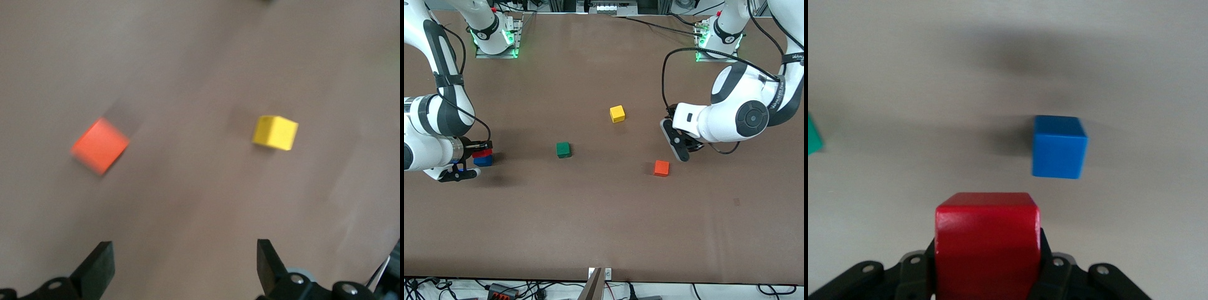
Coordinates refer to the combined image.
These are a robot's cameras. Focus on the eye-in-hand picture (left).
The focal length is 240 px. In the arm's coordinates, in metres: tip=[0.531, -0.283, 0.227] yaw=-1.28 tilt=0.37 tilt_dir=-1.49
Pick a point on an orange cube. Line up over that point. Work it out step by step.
Orange cube: at (100, 145)
Going straight down, the gripper lands at: (142, 170)
Gap right in the picture ≈ -0.058 m
Gap up in the picture ≈ 0.049 m
Picture right, in the arm's axes = (cos(yaw), sin(yaw)) = (cos(-1.28), sin(-1.28)) = (0.287, -0.958)
Picture up, in the arm's axes = (-sin(yaw), cos(yaw)) = (0.958, 0.287)
Move = gap right · picture right + gap up · picture up = -0.058 · (0.287, -0.958) + 0.049 · (0.958, 0.287) = (0.030, 0.070) m
New position = tip + move = (0.531, -0.283) + (0.030, 0.070) = (0.561, -0.213) m
Length of the move = √(0.030² + 0.070²) = 0.076 m
Lined up to begin with (within 0.02 m)? 0.076 ≥ 0.02, so no
